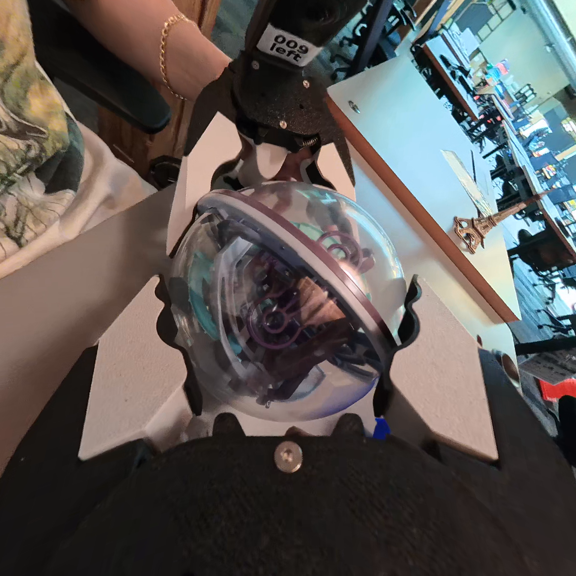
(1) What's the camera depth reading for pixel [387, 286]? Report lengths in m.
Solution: About 0.13 m.
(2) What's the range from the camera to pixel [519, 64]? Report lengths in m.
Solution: Somewhere near 4.27 m.
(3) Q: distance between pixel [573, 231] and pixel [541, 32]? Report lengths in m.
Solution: That's roughly 3.33 m.
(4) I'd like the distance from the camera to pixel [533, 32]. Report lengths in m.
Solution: I'd say 4.03 m.
